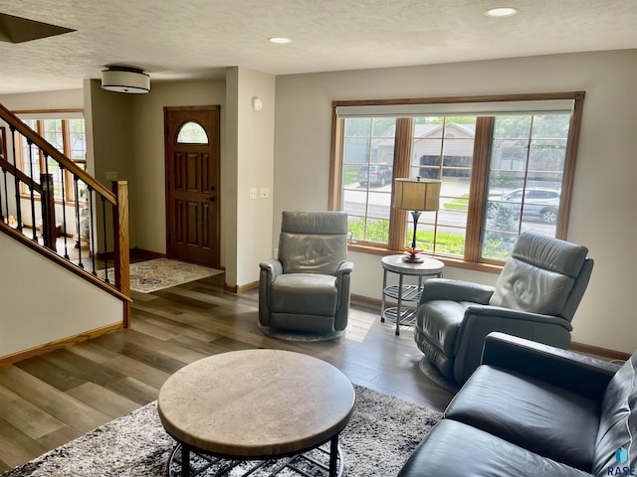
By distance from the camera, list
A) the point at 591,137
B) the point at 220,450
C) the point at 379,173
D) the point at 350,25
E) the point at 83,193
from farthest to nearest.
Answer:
1. the point at 83,193
2. the point at 379,173
3. the point at 591,137
4. the point at 350,25
5. the point at 220,450

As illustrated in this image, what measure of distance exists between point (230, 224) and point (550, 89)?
3.28 meters

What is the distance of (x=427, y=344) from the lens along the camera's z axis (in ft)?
11.0

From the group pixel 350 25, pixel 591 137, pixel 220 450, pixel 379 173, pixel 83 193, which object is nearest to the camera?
pixel 220 450

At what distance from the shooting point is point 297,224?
4.49 metres

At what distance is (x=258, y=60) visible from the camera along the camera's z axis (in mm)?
4316

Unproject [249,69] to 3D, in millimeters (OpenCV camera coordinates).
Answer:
(-716, -1755, 4785)

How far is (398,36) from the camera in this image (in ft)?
10.8

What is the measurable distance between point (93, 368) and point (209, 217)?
3.02 m

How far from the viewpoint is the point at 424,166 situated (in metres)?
4.49

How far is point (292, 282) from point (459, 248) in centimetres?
170

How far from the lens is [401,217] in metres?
4.66

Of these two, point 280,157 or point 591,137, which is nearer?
point 591,137

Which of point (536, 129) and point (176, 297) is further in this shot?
point (176, 297)

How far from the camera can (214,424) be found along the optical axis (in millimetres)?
1812

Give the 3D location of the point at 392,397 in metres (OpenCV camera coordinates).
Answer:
(0.47, 1.01, 2.93)

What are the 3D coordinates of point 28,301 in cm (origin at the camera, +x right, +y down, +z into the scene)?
(-208, 45, 332)

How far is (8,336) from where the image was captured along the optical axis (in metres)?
3.24

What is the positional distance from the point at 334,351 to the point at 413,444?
128 centimetres

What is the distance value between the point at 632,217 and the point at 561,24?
162cm

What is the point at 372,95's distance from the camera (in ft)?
15.0

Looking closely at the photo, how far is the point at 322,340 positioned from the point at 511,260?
161 centimetres

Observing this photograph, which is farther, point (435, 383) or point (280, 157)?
point (280, 157)
